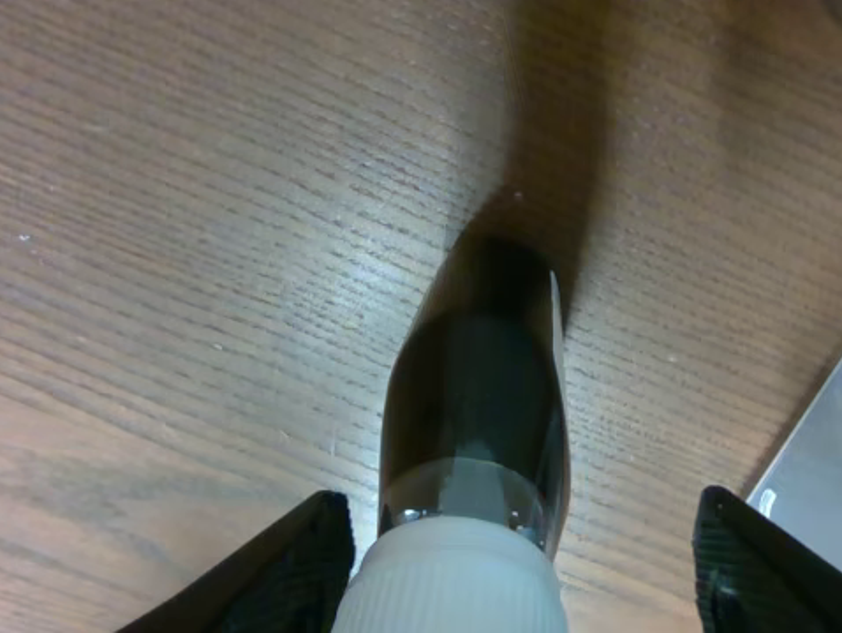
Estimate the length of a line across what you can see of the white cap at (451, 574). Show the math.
Real size ≈ 2.5 cm
Edges: (358, 574), (553, 574)
Apparent size = 553 − 358 = 195 px
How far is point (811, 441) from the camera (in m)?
0.175
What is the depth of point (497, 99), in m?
0.138
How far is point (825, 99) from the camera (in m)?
0.134
